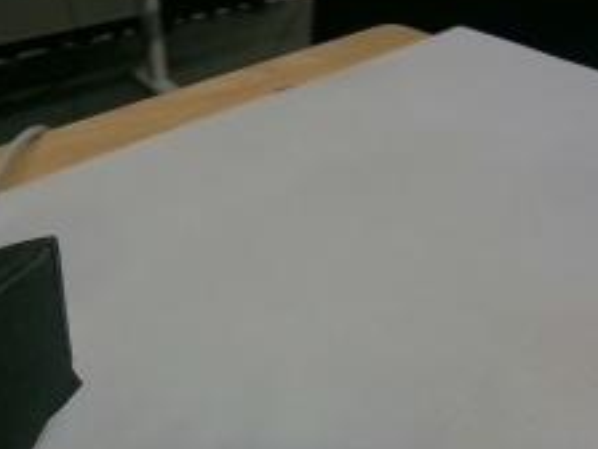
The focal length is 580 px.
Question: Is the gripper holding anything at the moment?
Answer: Nothing that can be seen.

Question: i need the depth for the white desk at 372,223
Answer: around 37.1 cm

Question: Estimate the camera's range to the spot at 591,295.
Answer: around 32.7 cm

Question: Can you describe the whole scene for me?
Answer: A broad, plain white surface fills most of the view, with a light wooden edge showing along its far side. A dark greenish-grey angular piece pokes in at the left, and a pale cable curves over the wooden edge above it. The background is dim, with a pale upright post at the upper left.

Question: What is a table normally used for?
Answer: It gives people a flat, raised surface for working, eating or setting things down.

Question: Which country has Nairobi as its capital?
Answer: Nairobi is the capital of Kenya.

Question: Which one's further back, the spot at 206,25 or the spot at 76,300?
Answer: the spot at 206,25

